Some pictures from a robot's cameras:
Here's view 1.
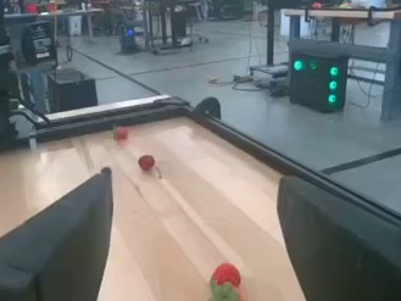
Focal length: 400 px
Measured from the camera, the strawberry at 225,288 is 32.9 cm away.
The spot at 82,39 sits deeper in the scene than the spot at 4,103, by 388.6 cm.
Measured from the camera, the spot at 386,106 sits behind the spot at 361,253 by 305.2 cm.
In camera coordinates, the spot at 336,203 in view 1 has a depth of 8.6 cm.
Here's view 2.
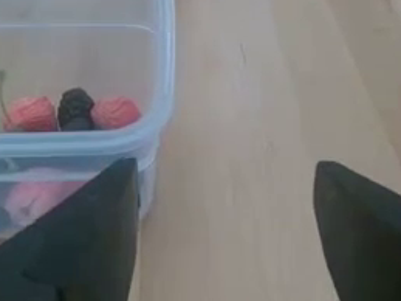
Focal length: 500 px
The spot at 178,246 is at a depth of 23.7 cm.
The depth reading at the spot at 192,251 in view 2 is 23.5 cm.
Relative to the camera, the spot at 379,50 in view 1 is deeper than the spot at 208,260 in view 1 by 265.4 cm.
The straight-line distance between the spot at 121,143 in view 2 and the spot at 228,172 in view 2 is 10.4 cm.
